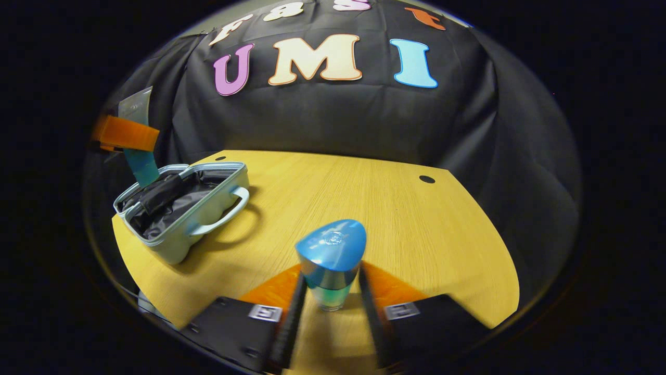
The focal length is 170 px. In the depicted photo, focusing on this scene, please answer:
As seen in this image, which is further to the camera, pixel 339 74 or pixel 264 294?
pixel 339 74

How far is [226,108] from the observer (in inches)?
23.81

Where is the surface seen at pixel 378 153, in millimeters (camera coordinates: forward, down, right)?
(667, -182, 190)

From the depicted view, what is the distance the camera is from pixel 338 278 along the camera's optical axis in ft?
0.291

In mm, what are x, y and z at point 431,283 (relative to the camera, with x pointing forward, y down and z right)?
(192, 164, 157)

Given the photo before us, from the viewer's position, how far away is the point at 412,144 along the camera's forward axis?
61.4 centimetres

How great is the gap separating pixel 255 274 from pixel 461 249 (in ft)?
1.265

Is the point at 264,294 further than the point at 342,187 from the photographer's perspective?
No

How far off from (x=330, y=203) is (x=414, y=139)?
0.495m

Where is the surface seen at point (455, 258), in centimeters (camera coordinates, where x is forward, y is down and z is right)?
(22.9, 14.3, 23.2)

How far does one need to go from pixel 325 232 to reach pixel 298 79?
2.304ft

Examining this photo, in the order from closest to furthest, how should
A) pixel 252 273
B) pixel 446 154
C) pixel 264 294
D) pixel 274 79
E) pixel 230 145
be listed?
1. pixel 264 294
2. pixel 252 273
3. pixel 274 79
4. pixel 446 154
5. pixel 230 145

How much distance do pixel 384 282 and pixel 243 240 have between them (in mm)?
264

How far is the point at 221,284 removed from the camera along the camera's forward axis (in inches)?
6.88

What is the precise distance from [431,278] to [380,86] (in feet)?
2.286

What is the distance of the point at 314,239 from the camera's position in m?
0.096

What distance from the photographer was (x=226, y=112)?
619 mm

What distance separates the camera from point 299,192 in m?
0.426

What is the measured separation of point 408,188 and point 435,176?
8.26 inches

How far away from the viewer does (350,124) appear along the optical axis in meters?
0.613

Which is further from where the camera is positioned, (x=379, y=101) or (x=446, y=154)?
(x=446, y=154)

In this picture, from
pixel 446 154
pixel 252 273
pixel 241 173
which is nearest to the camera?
pixel 252 273

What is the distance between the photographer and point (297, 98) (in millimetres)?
572
